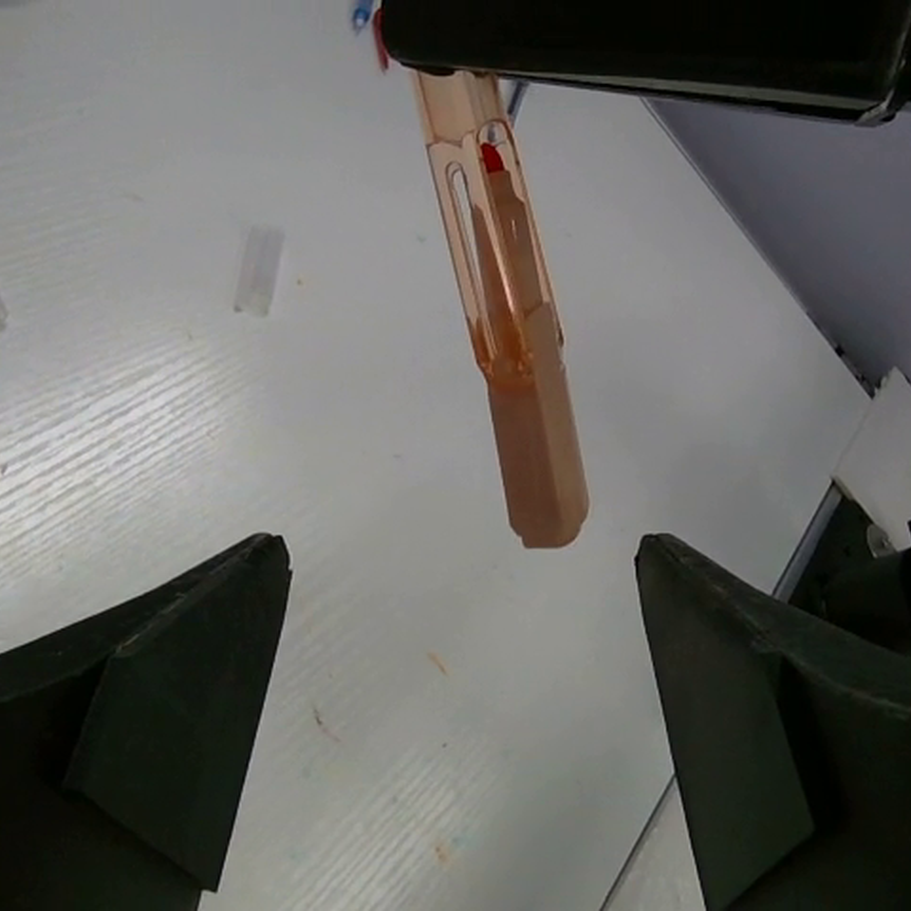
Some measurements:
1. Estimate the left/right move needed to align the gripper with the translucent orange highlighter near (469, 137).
Right by 0.1in.
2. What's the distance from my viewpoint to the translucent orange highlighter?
Approximately 4.9in.
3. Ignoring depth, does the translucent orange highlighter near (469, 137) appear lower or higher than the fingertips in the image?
Higher.
